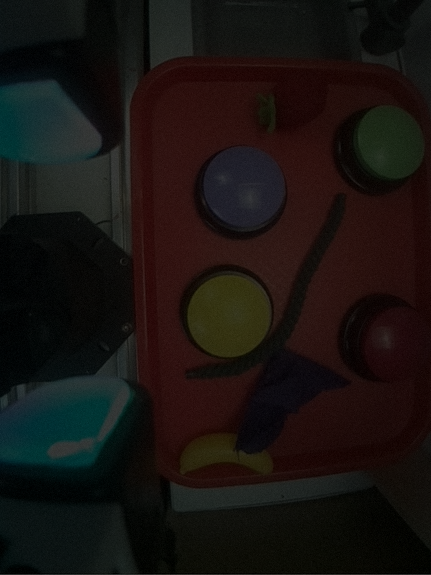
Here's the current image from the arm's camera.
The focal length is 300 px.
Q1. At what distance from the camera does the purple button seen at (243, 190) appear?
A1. approximately 25.8cm

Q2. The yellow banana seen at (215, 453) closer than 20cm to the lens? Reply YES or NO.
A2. NO

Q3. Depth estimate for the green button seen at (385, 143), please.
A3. approximately 26.5cm

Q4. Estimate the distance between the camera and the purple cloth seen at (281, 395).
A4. approximately 26.6cm

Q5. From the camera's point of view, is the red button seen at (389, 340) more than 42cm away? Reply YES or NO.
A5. NO

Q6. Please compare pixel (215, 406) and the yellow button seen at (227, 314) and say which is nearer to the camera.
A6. the yellow button seen at (227, 314)

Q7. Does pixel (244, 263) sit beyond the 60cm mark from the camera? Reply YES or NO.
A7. NO

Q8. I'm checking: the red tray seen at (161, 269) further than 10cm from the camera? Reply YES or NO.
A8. YES

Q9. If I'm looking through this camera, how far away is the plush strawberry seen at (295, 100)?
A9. approximately 25.3cm

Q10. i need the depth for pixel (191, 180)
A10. approximately 28.8cm

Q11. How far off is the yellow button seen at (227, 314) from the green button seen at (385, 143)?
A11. approximately 21.6cm

